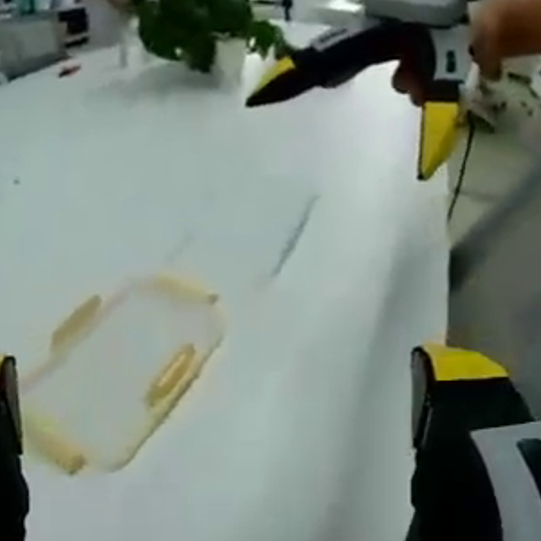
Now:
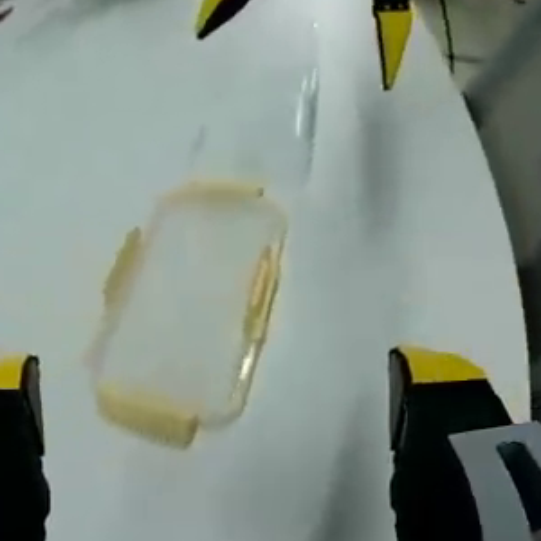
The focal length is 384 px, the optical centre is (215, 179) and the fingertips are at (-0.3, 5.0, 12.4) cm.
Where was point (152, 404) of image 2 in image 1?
[57, 435]
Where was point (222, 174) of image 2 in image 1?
[191, 275]
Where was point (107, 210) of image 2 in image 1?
[90, 271]
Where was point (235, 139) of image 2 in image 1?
[215, 248]
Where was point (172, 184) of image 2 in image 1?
[148, 271]
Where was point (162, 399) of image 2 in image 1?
[66, 434]
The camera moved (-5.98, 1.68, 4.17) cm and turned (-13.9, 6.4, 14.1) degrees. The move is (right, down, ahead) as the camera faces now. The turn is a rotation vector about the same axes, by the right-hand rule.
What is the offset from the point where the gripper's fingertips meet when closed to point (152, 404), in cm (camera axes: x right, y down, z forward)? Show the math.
In image 1: (57, 435)
Lens distortion: too large to triangulate
Estimated depth ≈ 20.7 cm
Right of the camera ≈ -3.9 cm
Down from the camera ≈ 14.0 cm
From the fingertips = (right, down, depth) - fingertips = (-3.9, 14.0, 20.7) - (-0.3, 5.0, 12.4) = (-3.6, 9.0, 8.3) cm
Between the fingers? no
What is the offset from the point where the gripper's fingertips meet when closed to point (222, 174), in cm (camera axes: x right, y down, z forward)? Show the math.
In image 1: (191, 275)
Lens distortion: small
Corrected for the turn = (191, 275) rotated by (13.9, -6.4, -14.1) degrees = (162, 189)
Disparity in x = 162 - 222 = -60 px
Pixels from centre = 162 - 215 = -53 px
Depth = (focal length · move right - pixels from centre · move ahead) / disparity = (384 · (-5.98) - (-53) · 4.17) / (-60) = (-2296.32 - (-221.01)) / (-60) = -2075.31 / (-60) = 34.6 cm
Right of the camera = (x - centre x) · depth / focal length = (222 - 215) · 34.6 / 384 = 0.6 cm
Down from the camera = (y - centre y) · depth / focal length = (174 - 179) · 34.6 / 384 = -0.5 cm
From the fingertips = (right, down, depth) - fingertips = (0.6, -0.5, 34.6) - (-0.3, 5.0, 12.4) = (0.9, -5.5, 22.2) cm
Between the fingers? no
